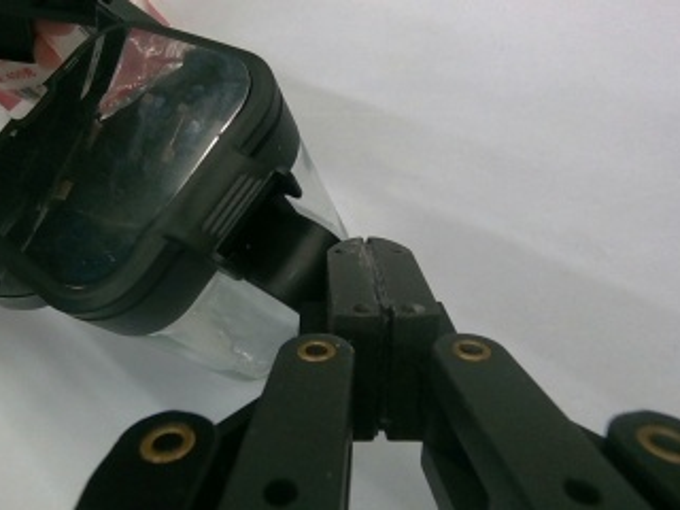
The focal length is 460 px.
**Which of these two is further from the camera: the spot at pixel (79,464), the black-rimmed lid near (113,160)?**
The spot at pixel (79,464).

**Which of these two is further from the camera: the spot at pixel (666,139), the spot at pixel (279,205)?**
The spot at pixel (666,139).

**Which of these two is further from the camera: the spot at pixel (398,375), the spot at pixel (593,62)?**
The spot at pixel (593,62).

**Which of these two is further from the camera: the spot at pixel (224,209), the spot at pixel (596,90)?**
The spot at pixel (596,90).

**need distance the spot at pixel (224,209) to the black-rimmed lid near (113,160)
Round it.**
~0.03 m.

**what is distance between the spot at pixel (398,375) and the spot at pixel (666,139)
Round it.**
~0.15 m.

